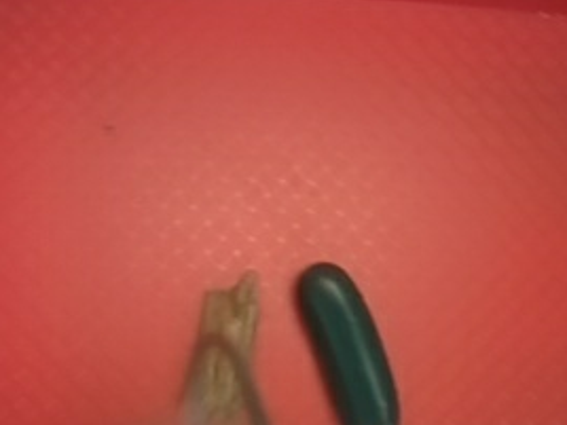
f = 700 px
The image puts the surface at (498, 364) at a depth of 27.9 cm.
Between the surface at (400, 333) and the surface at (121, 349), the distance is 11.0 cm.
The distance between the lens and the surface at (83, 9) is 28.0 cm.
Looking through the camera, the surface at (121, 349) is about 26.6 cm away.
Taking depth into account, the surface at (352, 195) and the surface at (498, 364) are 9.2 cm apart.
